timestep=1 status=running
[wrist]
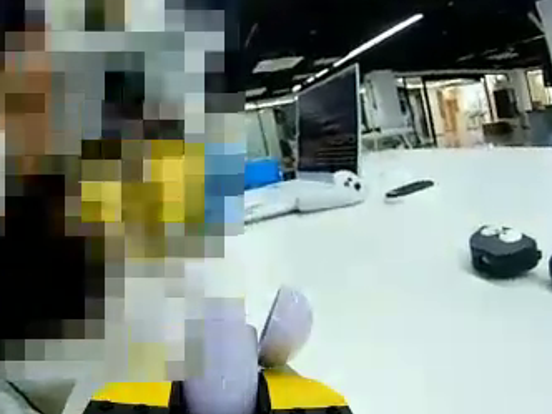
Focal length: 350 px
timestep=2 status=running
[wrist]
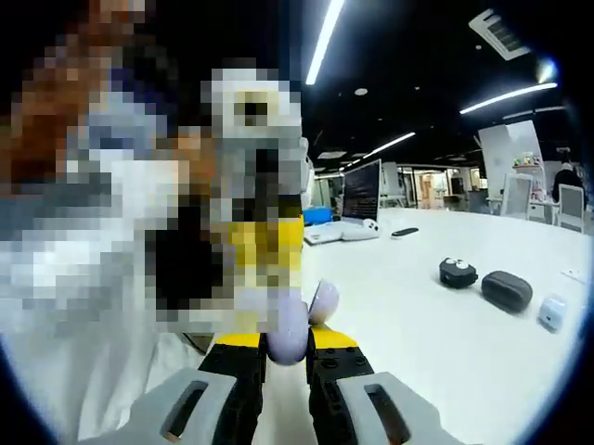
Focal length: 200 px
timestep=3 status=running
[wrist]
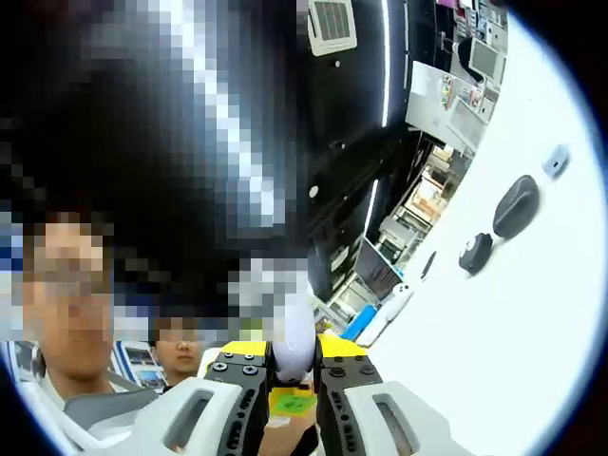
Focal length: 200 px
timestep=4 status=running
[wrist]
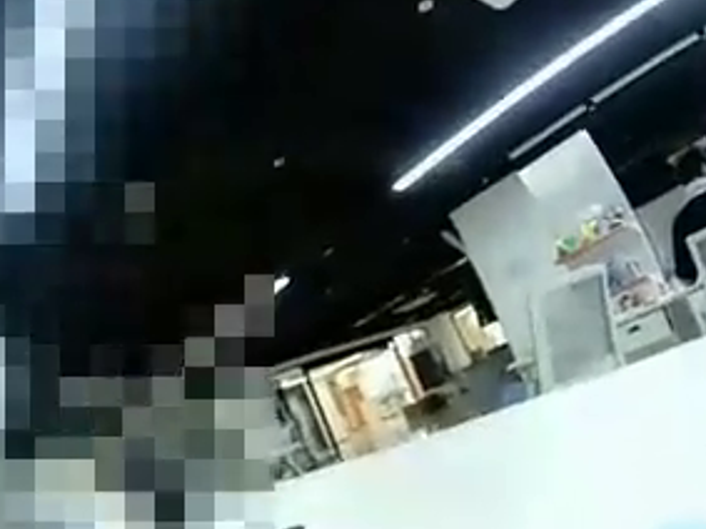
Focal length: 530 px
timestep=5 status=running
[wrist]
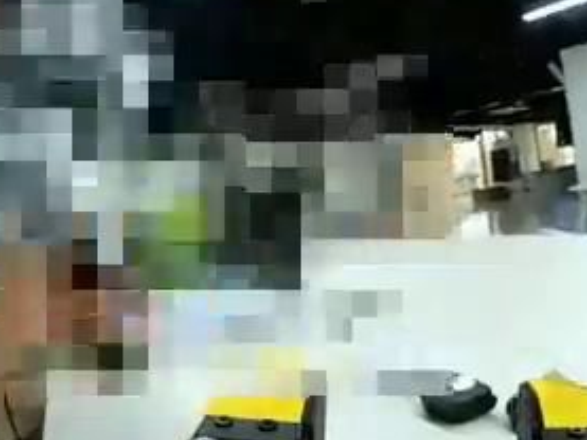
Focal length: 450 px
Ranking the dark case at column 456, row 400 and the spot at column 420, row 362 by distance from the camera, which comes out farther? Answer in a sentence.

I'd go with the spot at column 420, row 362.

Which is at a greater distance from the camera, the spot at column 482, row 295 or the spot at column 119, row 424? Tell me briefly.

the spot at column 482, row 295

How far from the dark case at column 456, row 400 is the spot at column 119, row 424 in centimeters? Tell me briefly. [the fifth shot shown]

~33 cm

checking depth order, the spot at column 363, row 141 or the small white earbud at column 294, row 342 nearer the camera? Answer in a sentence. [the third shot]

Pretty sure it's the small white earbud at column 294, row 342.

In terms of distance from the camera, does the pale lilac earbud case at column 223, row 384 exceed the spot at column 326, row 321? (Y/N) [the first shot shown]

N.

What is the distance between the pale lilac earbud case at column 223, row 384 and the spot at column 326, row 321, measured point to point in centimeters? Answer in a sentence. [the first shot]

The distance is about 18 cm.

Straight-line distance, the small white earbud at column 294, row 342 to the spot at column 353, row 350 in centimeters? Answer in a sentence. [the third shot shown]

I get 3 cm.

